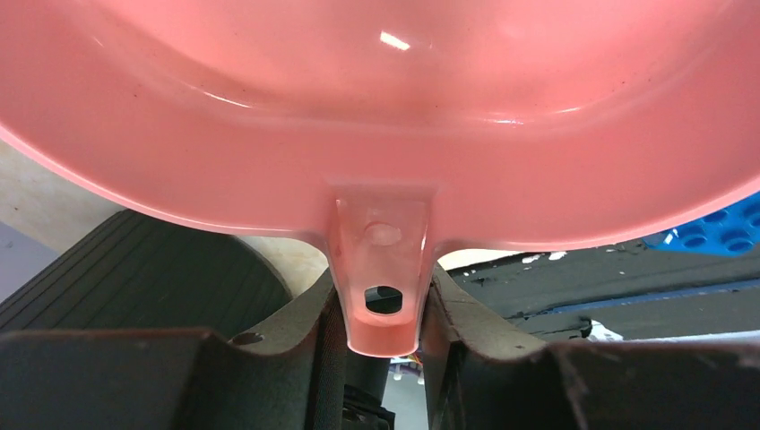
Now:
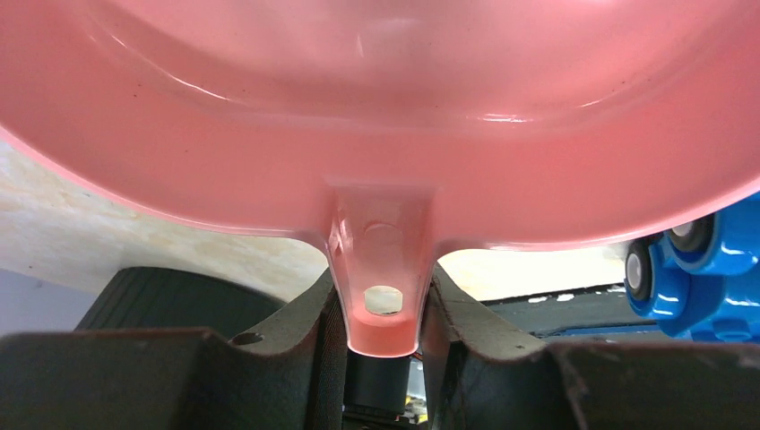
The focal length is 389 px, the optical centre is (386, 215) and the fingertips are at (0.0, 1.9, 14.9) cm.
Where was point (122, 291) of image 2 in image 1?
[99, 240]
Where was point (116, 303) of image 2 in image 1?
[86, 253]
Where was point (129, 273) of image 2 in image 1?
[116, 220]
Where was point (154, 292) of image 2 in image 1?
[136, 242]
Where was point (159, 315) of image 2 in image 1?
[133, 266]
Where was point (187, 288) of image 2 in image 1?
[176, 236]
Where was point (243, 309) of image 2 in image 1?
[232, 264]
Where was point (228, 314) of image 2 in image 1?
[213, 270]
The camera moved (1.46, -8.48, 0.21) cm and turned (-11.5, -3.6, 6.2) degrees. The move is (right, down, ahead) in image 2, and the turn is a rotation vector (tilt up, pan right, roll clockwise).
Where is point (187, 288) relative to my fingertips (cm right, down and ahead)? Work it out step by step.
Same point in image 1: (176, 236)
Lens distortion: small
With the camera's turn undone = (176, 236) rotated by (11.5, 3.6, -6.2) degrees = (205, 179)
Disparity in y = 179 - 288 = -109 px
Pixels from centre = 179 - 215 = -36 px
Depth = (focal length × move down - pixels from centre × move ahead) / disparity = (389 × (-8.48) - (-36) × 0.21) / (-109) = (-3298.72 - (-7.56)) / (-109) = -3291.16 / (-109) = 30.2 cm
Right of the camera ≈ -15.6 cm
Down from the camera ≈ 5.7 cm
Offset = (right, down, depth) - fingertips = (-15.6, 5.7, 30.2) - (0.0, 1.9, 14.9) = (-15.6, 3.8, 15.3) cm
Is that point where the fingertips would close? no
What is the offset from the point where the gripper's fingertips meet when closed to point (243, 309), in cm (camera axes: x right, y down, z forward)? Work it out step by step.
Same point in image 1: (232, 264)
Lens distortion: small
With the camera's turn undone = (232, 264) rotated by (11.5, 3.6, -6.2) degrees = (263, 200)
Disparity in y = 200 - 309 = -109 px
Pixels from centre = 200 - 215 = -15 px
Depth = (focal length × move down - pixels from centre × move ahead) / disparity = (389 × (-8.48) - (-15) × 0.21) / (-109) = (-3298.72 - (-3.15)) / (-109) = -3295.57 / (-109) = 30.2 cm
Right of the camera = (x - centre x) × depth / focal length = (243 - 386) × 30.2 / 389 = -11.1 cm
Down from the camera = (y - centre y) × depth / focal length = (309 - 215) × 30.2 / 389 = 7.3 cm
Offset = (right, down, depth) - fingertips = (-11.1, 7.3, 30.2) - (0.0, 1.9, 14.9) = (-11.1, 5.4, 15.3) cm
Is that point where the fingertips would close? no
